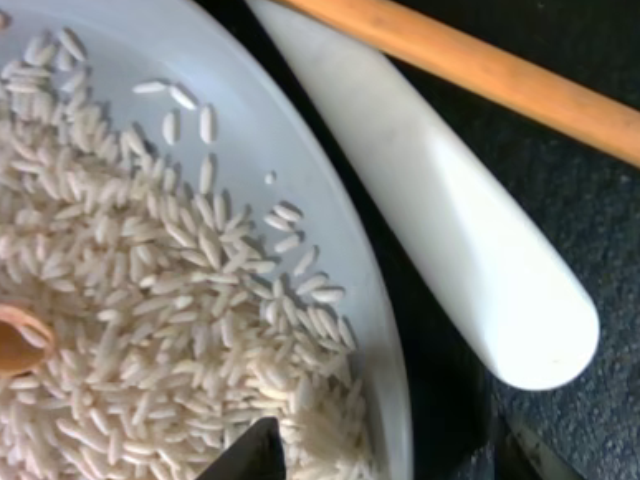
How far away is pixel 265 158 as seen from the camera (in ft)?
0.342

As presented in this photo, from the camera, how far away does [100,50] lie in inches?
4.44

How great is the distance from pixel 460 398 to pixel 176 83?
82 mm

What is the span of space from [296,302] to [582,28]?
7.2 centimetres

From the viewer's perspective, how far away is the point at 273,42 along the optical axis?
3.97 inches

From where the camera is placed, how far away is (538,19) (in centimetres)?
9.4

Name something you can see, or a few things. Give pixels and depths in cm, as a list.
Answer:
- rice (80, 287): 10.5 cm
- white fork handle (440, 204): 9.2 cm
- chopstick (574, 96): 8.1 cm

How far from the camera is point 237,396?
0.336 feet

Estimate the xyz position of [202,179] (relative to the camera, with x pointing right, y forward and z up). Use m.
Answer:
(-0.022, 0.107, 0.011)

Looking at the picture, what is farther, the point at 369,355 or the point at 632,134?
the point at 369,355

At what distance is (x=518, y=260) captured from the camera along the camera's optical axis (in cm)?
8.8

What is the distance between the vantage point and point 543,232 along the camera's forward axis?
95mm

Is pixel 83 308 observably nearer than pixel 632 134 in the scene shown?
No

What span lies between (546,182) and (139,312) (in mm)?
79

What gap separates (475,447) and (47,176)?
98 mm

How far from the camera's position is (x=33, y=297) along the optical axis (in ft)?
0.344

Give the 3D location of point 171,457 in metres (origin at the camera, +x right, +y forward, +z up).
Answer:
(-0.027, 0.102, -0.040)
